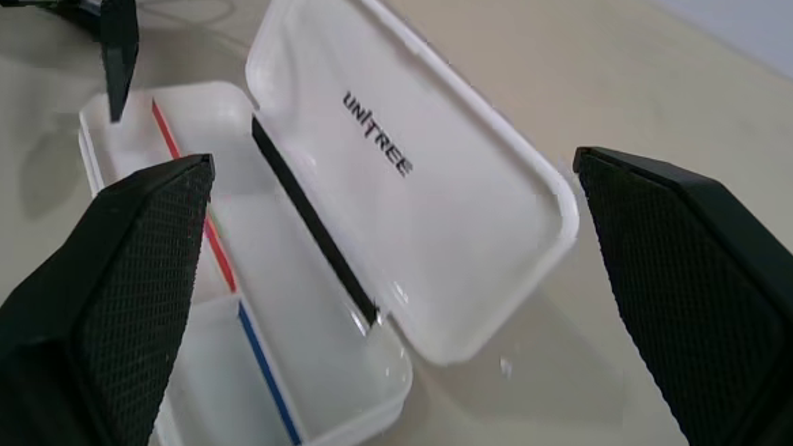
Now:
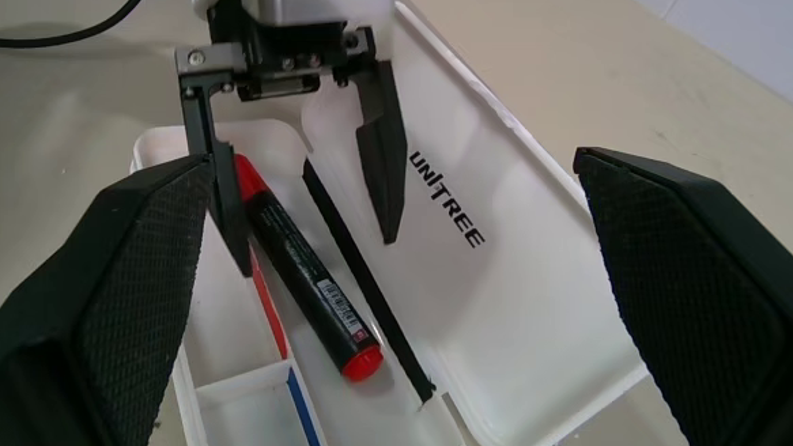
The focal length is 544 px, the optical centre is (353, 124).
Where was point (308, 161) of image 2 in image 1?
[254, 117]
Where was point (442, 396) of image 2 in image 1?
[387, 317]
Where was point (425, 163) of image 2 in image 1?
[356, 103]
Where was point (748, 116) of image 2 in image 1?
[687, 55]
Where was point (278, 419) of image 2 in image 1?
[230, 349]
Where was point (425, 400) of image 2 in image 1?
[371, 323]
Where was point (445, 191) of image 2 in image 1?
[375, 126]
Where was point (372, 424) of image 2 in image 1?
[320, 347]
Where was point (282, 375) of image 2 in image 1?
[232, 310]
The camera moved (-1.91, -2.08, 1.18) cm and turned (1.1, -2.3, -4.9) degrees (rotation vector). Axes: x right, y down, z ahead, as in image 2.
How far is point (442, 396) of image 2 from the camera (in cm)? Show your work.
Same point in image 1: (387, 317)
Lens distortion: small
Corrected for the turn = (387, 317) rotated by (-1.1, 2.3, 4.9) degrees = (392, 333)
Parallax in y = 333 − 396 = -63 px
Pixels from centre = 333 − 124 = 209 px
Depth = (focal length × move down − pixels from centre × move ahead) / parallax = (544 × (-2.08) − 209 × 1.18) / (-63) = (-1131.52 − 246.62) / (-63) = -1378.14 / (-63) = 21.9 cm
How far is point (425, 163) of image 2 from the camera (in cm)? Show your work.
Same point in image 1: (356, 103)
Lens distortion: small
Corrected for the turn = (356, 103) rotated by (-1.1, 2.3, 4.9) degrees = (379, 115)
Parallax in y = 115 − 163 = -48 px
Pixels from centre = 115 − 124 = -9 px
Depth = (focal length × move down − pixels from centre × move ahead) / parallax = (544 × (-2.08) − (-9) × 1.18) / (-48) = (-1131.52 − (-10.62)) / (-48) = -1120.9 / (-48) = 23.4 cm
